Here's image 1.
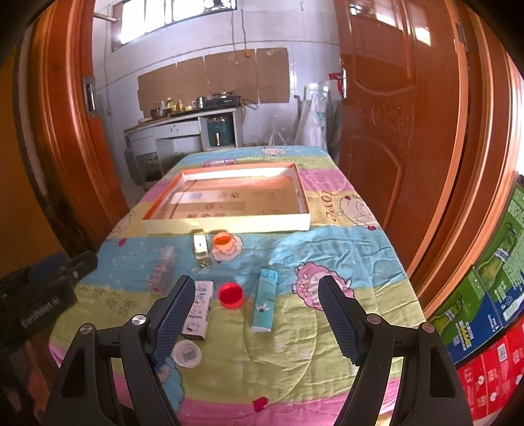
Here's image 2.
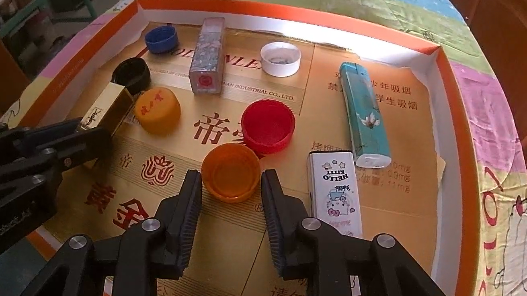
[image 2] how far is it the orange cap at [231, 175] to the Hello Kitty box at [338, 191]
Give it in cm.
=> 5.5 cm
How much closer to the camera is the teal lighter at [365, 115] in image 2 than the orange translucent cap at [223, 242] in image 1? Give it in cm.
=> 17.4 cm
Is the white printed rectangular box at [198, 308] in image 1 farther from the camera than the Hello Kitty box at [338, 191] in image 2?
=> yes
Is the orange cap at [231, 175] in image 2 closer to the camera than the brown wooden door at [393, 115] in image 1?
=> yes
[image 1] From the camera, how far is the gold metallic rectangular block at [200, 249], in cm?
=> 28.3 cm
